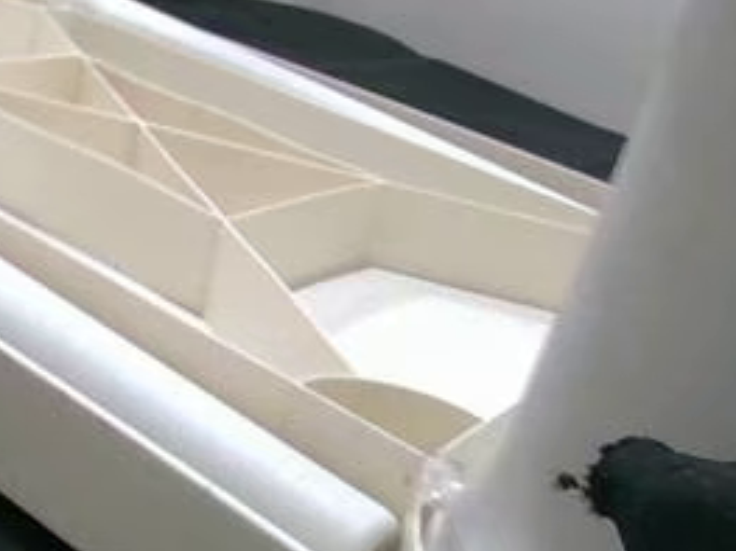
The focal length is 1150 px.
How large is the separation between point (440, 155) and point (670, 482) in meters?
0.353

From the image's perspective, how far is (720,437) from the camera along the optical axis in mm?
150

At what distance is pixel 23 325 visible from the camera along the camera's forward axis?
0.239 metres

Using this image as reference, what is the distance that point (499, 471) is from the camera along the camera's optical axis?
0.170 meters

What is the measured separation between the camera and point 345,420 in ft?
0.760

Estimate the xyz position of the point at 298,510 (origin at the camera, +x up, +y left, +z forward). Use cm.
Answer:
(-4.4, 1.3, 20.9)

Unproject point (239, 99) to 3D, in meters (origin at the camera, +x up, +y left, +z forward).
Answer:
(0.078, 0.058, 0.500)

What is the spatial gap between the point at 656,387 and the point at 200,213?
8.27 inches

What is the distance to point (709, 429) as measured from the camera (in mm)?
150

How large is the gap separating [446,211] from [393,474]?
218 mm

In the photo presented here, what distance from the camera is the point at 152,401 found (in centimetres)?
22.5

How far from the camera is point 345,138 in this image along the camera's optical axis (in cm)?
46.8

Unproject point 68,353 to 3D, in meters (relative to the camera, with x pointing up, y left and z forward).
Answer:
(-0.016, 0.064, 0.233)

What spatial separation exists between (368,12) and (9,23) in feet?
1.258

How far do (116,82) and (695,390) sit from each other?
0.415 m

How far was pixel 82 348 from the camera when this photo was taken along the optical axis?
23.4 cm

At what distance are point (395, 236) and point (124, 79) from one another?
168 millimetres

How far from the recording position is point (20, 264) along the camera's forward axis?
0.910 ft
